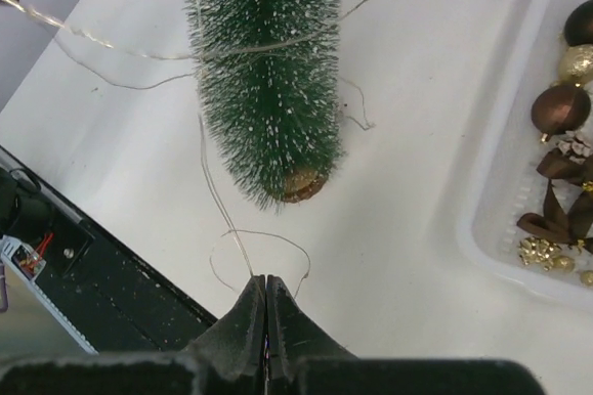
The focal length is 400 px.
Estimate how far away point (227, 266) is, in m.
0.495
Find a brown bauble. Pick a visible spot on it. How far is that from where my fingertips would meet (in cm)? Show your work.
Where the fingertips would meet: at (266, 281), depth: about 14.9 cm
Brown bauble: at (562, 107), depth: about 37.1 cm
Forward = object depth - fingertip depth = 37.1 - 14.9 = 22.2 cm
Right of the fingertips: about 27.5 cm
Down from the fingertips: about -13.7 cm
Total distance = sqrt(forward^2 + right^2 + down^2) = sqrt(22.2^2 + 27.5^2 + (-13.7)^2) = 37.9 cm
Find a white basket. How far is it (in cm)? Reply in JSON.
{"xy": [507, 187], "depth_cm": 41.1}
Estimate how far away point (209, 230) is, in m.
0.516
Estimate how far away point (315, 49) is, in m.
0.271
